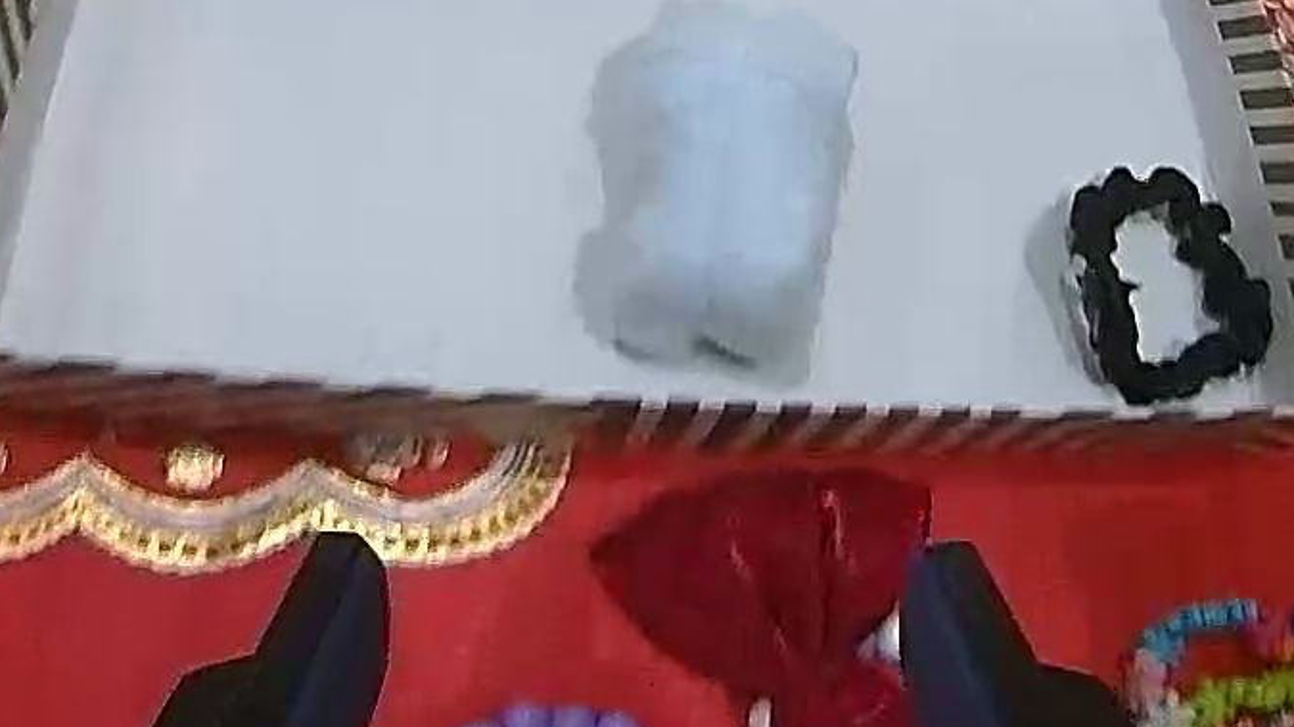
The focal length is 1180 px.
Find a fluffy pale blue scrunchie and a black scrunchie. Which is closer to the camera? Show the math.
Fluffy pale blue scrunchie: pixel (721, 206), depth ≈ 24.0 cm
Black scrunchie: pixel (1162, 282), depth ≈ 29.3 cm
Comparison: 24.0 < 29.3
Answer: fluffy pale blue scrunchie
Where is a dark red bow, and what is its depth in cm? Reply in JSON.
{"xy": [808, 724], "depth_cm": 21.5}
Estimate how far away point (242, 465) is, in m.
0.245
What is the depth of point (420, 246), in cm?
27.0
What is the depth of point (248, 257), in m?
0.263
